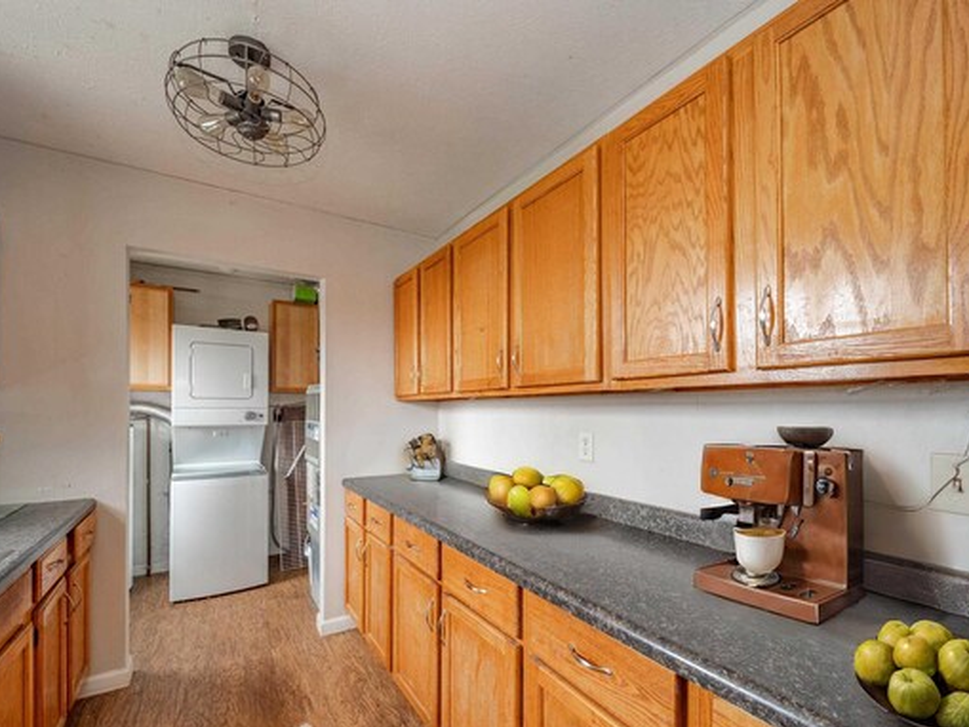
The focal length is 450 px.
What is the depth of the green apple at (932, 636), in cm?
65.1
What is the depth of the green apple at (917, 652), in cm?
62.7
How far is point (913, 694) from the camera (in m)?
0.582
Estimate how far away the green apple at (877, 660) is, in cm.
64.9
